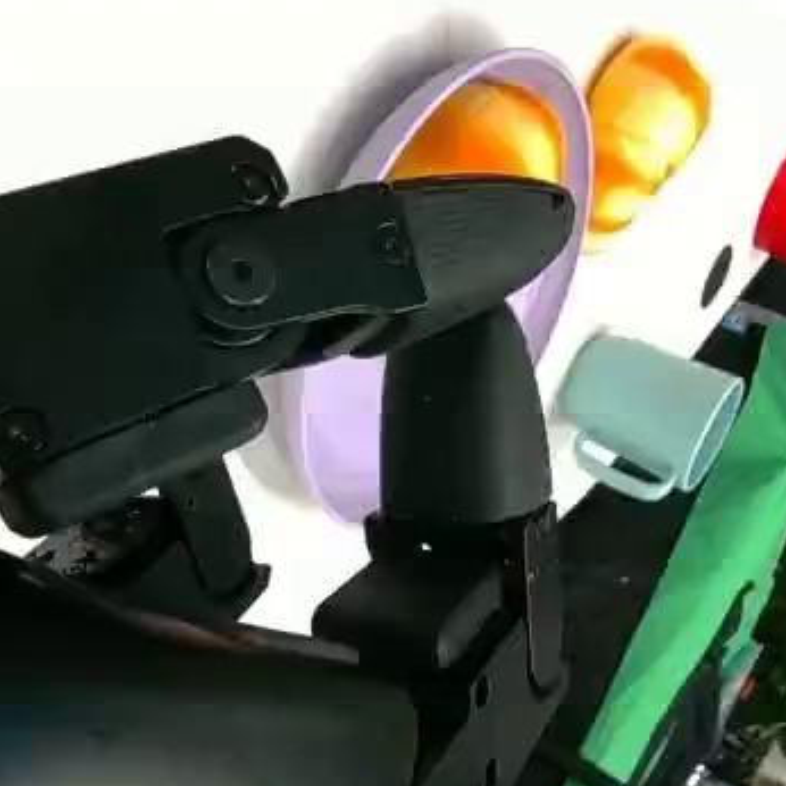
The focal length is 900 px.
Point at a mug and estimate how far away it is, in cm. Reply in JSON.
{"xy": [650, 414], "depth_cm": 55.0}
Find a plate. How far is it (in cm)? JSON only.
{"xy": [330, 419], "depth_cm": 34.8}
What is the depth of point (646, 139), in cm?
41.7
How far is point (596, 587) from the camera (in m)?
0.986
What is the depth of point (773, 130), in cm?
71.0
